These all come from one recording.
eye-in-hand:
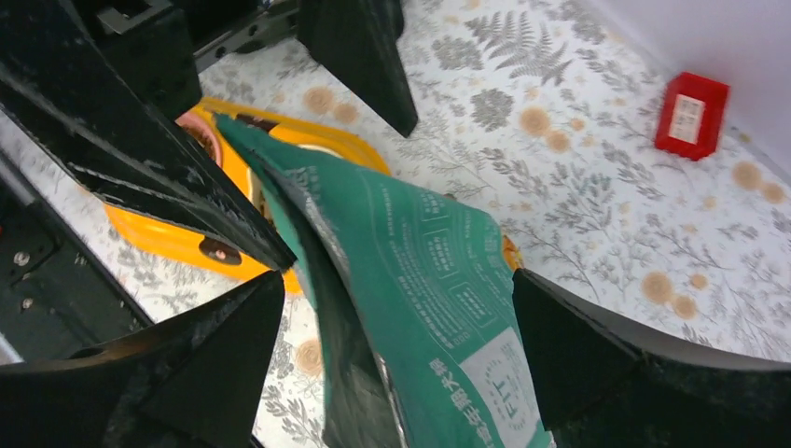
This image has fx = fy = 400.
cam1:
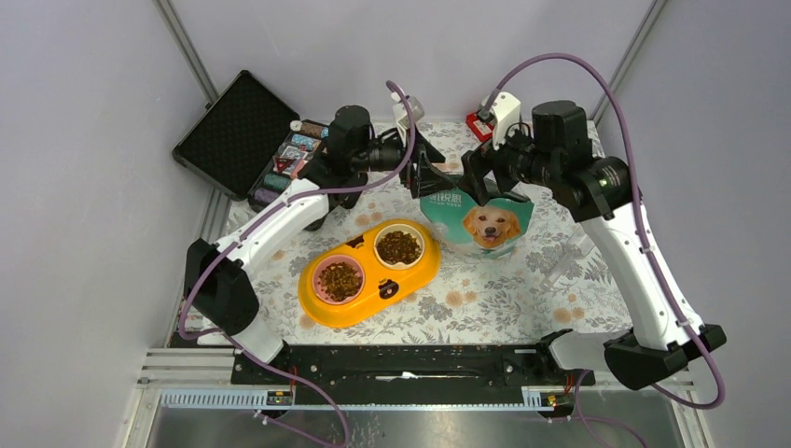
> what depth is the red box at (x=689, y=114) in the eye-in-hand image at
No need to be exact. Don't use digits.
five hundred thirty-nine millimetres
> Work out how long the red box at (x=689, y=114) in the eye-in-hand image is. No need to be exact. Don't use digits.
one hundred eight millimetres
